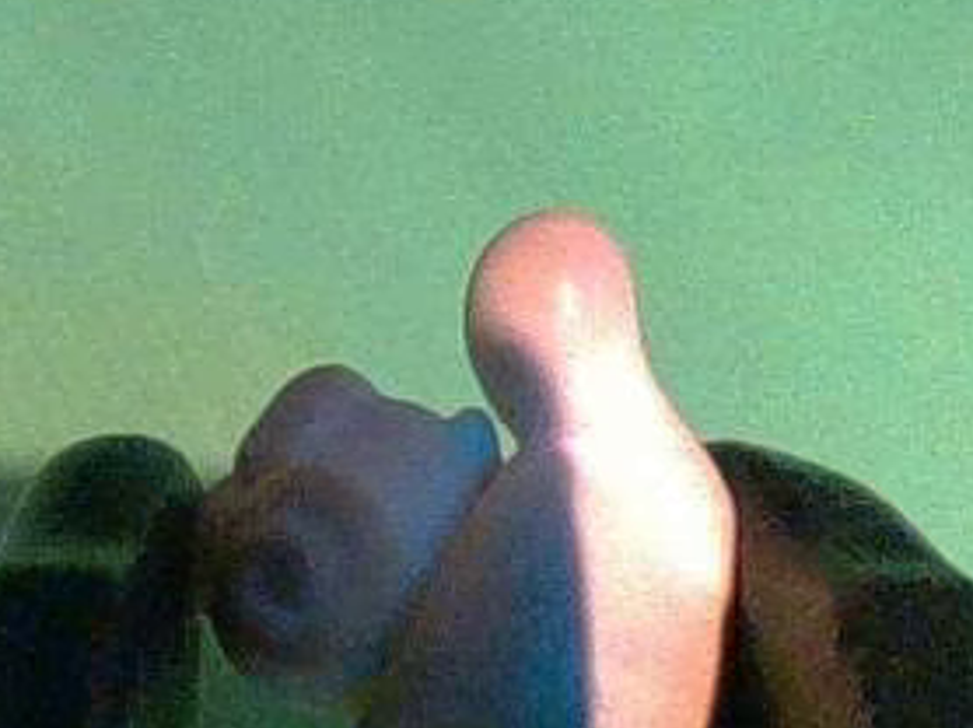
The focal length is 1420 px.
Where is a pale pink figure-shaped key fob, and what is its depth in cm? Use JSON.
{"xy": [512, 624], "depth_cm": 8.2}
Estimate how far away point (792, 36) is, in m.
0.209
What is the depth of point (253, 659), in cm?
9.0
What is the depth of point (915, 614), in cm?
7.2
